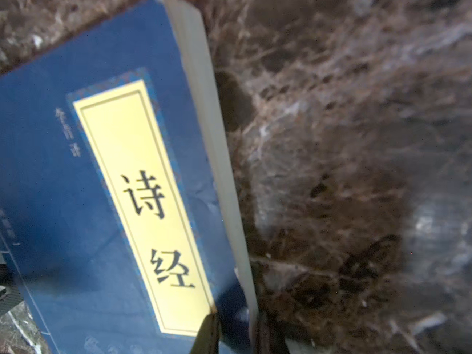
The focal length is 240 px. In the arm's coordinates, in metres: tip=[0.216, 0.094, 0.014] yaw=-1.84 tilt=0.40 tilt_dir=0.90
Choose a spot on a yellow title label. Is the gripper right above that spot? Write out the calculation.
Yellow title label: pixel (139, 205)
Going straight down, the gripper lands at: (238, 314)
Error right in the image ~ -0.031 m
Error up in the image ~ 0.045 m
Image right, in the arm's axes = (cos(yaw), sin(yaw)) = (cos(-1.84), sin(-1.84)) = (-0.266, -0.964)
Image up, in the arm's axes = (-sin(yaw), cos(yaw)) = (0.964, -0.266)
Move = error right * image right + error up * image up = -0.031 * (-0.266, -0.964) + 0.045 * (0.964, -0.266) = (0.052, 0.018) m
New position = tip + move = (0.216, 0.094) + (0.052, 0.018) = (0.268, 0.112) m
Distance to move = sqrt(0.052**2 + 0.018**2) = 0.055 m
Lined up (within 0.02 m)? 0.055 >= 0.02, so no
